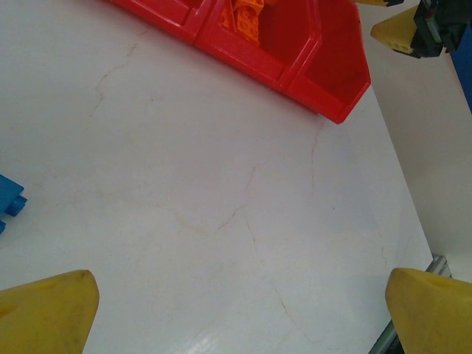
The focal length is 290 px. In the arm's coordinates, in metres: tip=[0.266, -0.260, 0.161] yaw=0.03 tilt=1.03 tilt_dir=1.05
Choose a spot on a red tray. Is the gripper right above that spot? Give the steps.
Red tray: pixel (339, 88)
Where the gripper would land: (104, 287)
Gap right in the picture ≈ 0.269 m
Gap up in the picture ≈ 0.263 m
Picture right, in the arm's axes = (cos(yaw), sin(yaw)) = (cos(0.03), sin(0.03)) = (1.000, 0.030)
Picture up, in the arm's axes = (-sin(yaw), cos(yaw)) = (-0.030, 1.000)
Move = gap right × picture right + gap up × picture up = 0.269 × (1.000, 0.030) + 0.263 × (-0.030, 1.000) = (0.261, 0.271) m
New position = tip + move = (0.266, -0.260) + (0.261, 0.271) = (0.527, 0.011) m
Distance to move = √(0.261² + 0.271²) = 0.376 m
Lined up (within 0.02 m)? 0.376 ≥ 0.02, so no
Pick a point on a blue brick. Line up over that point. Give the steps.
Blue brick: pixel (9, 200)
Where the gripper would land: (104, 287)
Gap right in the picture ≈ -0.064 m
Gap up in the picture ≈ 0.043 m
Picture right, in the arm's axes = (cos(yaw), sin(yaw)) = (cos(0.03), sin(0.03)) = (1.000, 0.030)
Picture up, in the arm's axes = (-sin(yaw), cos(yaw)) = (-0.030, 1.000)
Move = gap right × picture right + gap up × picture up = -0.064 × (1.000, 0.030) + 0.043 × (-0.030, 1.000) = (-0.065, 0.041) m
New position = tip + move = (0.266, -0.260) + (-0.065, 0.041) = (0.201, -0.219) m
Distance to move = √((-0.065)² + 0.041²) = 0.077 m
Already lined up (within 0.02 m)? 0.077 ≥ 0.02, so no
